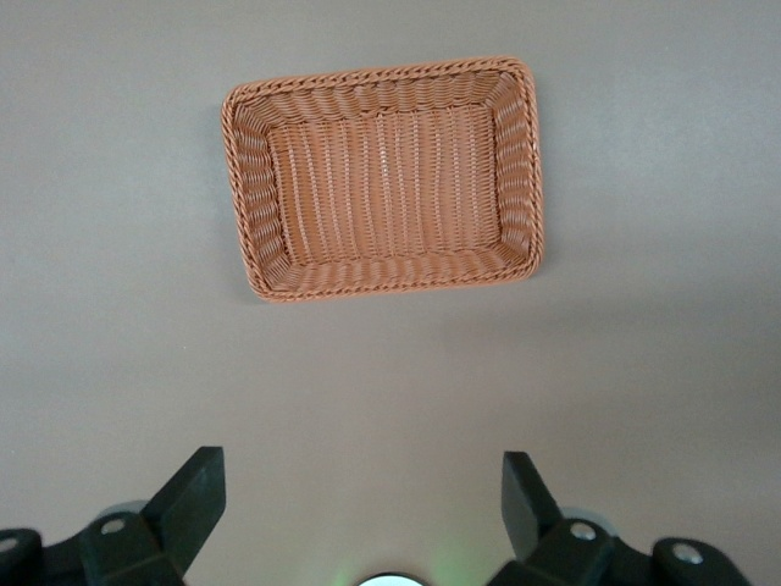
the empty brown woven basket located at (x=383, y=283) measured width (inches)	9.7
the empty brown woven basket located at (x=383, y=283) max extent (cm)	34.7
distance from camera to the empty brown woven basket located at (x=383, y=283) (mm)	561
